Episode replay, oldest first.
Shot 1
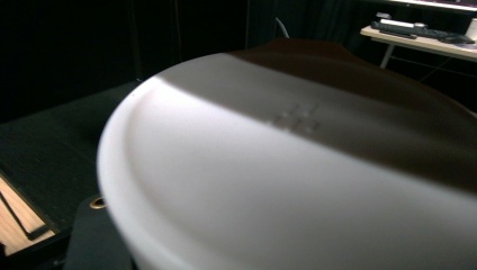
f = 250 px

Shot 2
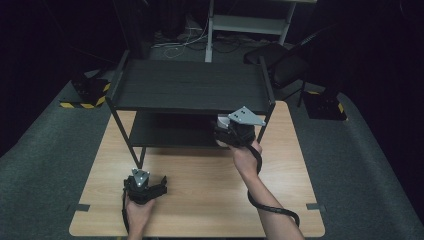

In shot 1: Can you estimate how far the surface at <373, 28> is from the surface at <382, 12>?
About 1.2 feet
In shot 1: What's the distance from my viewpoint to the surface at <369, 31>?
About 3.8 feet
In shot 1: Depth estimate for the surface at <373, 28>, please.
About 4.0 feet
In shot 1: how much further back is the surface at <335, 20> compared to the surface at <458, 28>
About 1.4 feet
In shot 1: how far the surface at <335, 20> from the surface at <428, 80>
About 2.3 feet
